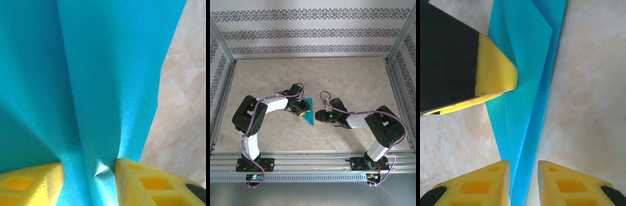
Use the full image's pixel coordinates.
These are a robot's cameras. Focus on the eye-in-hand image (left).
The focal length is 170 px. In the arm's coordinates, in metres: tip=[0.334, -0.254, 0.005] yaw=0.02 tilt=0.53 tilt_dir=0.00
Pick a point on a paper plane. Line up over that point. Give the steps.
Paper plane: pixel (112, 65)
Where the gripper would land: (85, 166)
Offset right in the image: about 0.013 m
Offset up in the image: about 0.055 m
Image right, in the arm's axes = (cos(yaw), sin(yaw)) = (cos(0.02), sin(0.02)) = (1.000, 0.020)
Image up, in the arm's axes = (-sin(yaw), cos(yaw)) = (-0.020, 1.000)
Move = offset right * image right + offset up * image up = 0.013 * (1.000, 0.020) + 0.055 * (-0.020, 1.000) = (0.012, 0.055) m
Target = tip + move = (0.334, -0.254) + (0.012, 0.055) = (0.346, -0.199) m
Length of the move = sqrt(0.012^2 + 0.055^2) = 0.056 m
Lined up already (within 0.02 m)? 0.056 >= 0.02, so no
